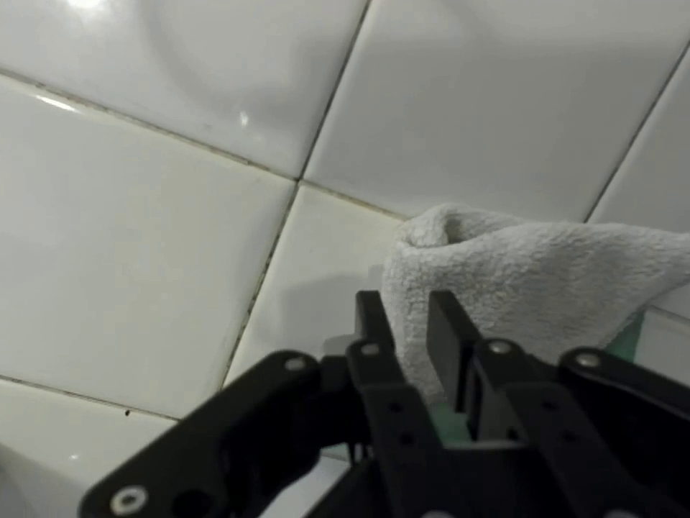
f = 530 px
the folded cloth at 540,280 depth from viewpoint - 7.5 inches
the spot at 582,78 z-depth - 7.5 inches
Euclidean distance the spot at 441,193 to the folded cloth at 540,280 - 1.8 inches
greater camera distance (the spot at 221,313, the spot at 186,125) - the spot at 221,313
